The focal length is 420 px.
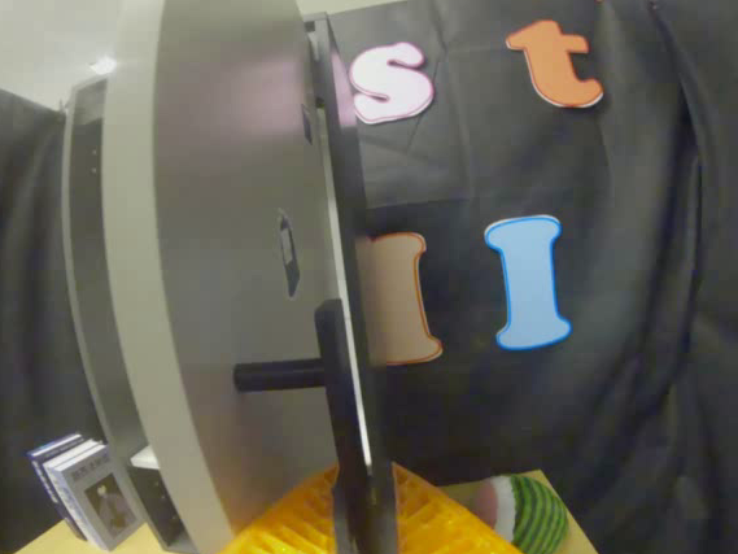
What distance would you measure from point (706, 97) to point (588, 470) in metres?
1.006

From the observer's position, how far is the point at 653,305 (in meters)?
0.738

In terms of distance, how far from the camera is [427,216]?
86.0 centimetres

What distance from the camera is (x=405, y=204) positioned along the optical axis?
2.868 feet

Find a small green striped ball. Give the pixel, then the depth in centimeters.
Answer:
(535, 514), 53.1 centimeters

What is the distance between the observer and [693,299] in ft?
2.373

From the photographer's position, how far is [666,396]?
75.5 centimetres

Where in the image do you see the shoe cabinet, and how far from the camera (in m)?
(87,254), 0.491 m

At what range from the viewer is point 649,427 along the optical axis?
76.5cm

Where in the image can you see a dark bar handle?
(330, 358)

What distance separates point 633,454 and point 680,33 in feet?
3.771

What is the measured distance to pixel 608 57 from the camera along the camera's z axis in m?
0.696

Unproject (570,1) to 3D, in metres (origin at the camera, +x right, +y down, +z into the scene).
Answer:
(0.457, -0.742, 0.699)

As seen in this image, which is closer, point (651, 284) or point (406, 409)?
point (651, 284)

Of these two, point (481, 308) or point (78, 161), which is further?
point (481, 308)

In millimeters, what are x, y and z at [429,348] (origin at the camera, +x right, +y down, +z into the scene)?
(129, 173, 883)

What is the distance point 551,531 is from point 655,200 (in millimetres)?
728

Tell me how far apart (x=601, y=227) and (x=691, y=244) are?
0.738ft

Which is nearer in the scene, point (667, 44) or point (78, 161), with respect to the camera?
point (78, 161)

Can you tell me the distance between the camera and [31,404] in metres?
0.756
